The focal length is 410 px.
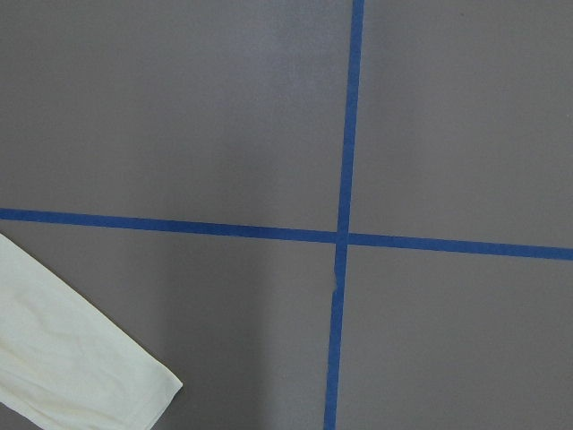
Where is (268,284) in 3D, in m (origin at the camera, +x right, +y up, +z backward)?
(-0.017, -0.061, -0.358)

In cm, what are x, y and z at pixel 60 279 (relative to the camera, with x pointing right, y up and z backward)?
(-20.0, -5.7, -36.3)

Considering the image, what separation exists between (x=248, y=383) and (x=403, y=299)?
0.15 meters

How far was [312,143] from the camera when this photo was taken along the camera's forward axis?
0.36 m

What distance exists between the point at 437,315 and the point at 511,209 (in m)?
0.11

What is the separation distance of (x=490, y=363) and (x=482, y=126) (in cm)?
20.2

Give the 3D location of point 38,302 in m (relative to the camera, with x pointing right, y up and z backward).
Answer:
(-0.217, -0.077, -0.361)

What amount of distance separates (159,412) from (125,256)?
0.14 metres

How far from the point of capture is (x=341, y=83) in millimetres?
365

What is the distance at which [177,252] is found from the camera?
1.185 feet

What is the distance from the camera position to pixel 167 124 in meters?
0.37

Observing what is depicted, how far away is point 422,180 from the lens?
359mm

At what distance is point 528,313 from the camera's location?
351mm

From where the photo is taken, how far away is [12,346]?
0.36 meters

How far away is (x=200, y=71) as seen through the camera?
370 millimetres

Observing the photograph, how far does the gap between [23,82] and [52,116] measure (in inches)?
1.64

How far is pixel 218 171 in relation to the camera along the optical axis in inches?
14.34

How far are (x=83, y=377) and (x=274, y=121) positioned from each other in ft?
0.91
